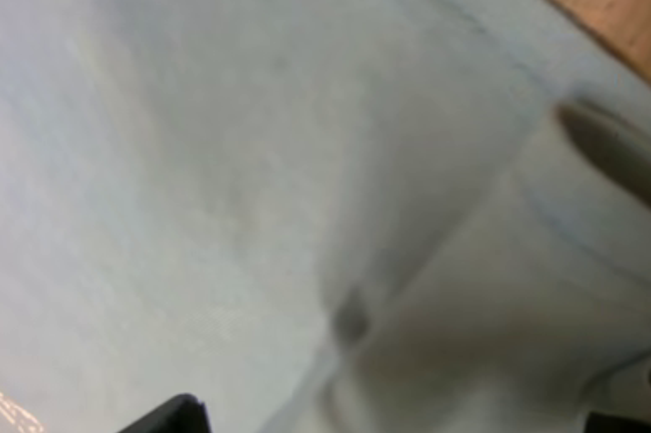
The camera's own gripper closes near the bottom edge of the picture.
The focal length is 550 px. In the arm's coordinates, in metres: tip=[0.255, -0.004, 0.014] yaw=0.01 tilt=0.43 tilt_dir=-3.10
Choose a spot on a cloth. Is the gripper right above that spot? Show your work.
Cloth: at (203, 119)
Going straight down, the gripper lands at: (439, 350)
Error right in the image: about -0.059 m
Error up in the image: about 0.042 m
Image right, in the arm's axes = (cos(yaw), sin(yaw)) = (cos(0.01), sin(0.01)) = (1.000, 0.010)
Image up, in the arm's axes = (-sin(yaw), cos(yaw)) = (-0.010, 1.000)
Move = error right * image right + error up * image up = -0.059 * (1.000, 0.010) + 0.042 * (-0.010, 1.000) = (-0.059, 0.041) m
Target = tip + move = (0.255, -0.004) + (-0.059, 0.041) = (0.196, 0.037) m
Length of the move = sqrt((-0.059)^2 + 0.041^2) = 0.072 m
Lined up (within 0.02 m)? 0.072 >= 0.02, so no
